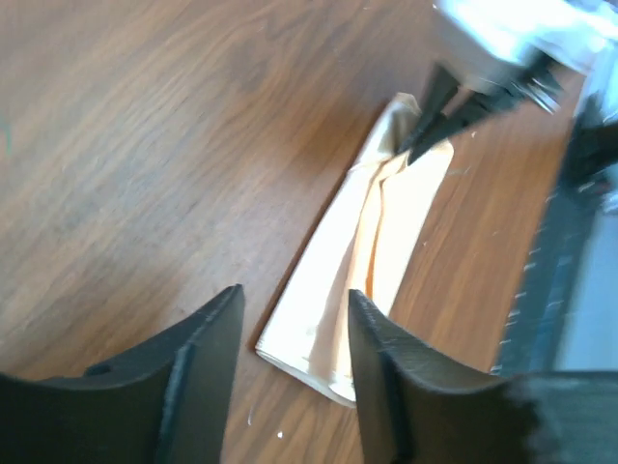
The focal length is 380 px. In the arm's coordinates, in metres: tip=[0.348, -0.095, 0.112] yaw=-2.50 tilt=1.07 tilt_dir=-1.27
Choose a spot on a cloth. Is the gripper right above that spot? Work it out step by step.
Cloth: pixel (359, 248)
Going straight down, the gripper lands at: (213, 293)
Gap right in the picture ≈ 0.112 m
Gap up in the picture ≈ 0.033 m
Picture right, in the arm's axes = (cos(yaw), sin(yaw)) = (cos(-2.50), sin(-2.50)) = (-0.801, -0.598)
Picture up, in the arm's axes = (-sin(yaw), cos(yaw)) = (0.598, -0.801)
Move = gap right × picture right + gap up × picture up = 0.112 × (-0.801, -0.598) + 0.033 × (0.598, -0.801) = (-0.070, -0.093) m
New position = tip + move = (0.348, -0.095) + (-0.070, -0.093) = (0.278, -0.188) m
Length of the move = √((-0.070)² + (-0.093)²) = 0.116 m
Lined up (within 0.02 m)? 0.116 ≥ 0.02, so no
